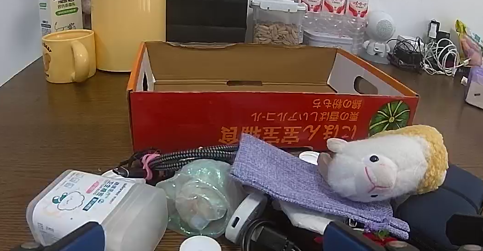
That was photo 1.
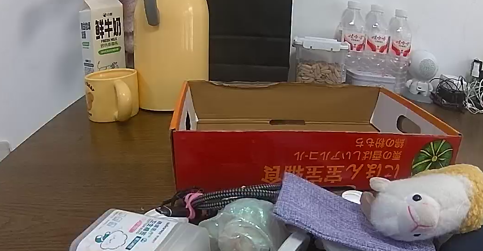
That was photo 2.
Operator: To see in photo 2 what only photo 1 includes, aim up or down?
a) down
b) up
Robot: a)
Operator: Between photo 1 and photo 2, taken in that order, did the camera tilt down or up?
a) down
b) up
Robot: b)
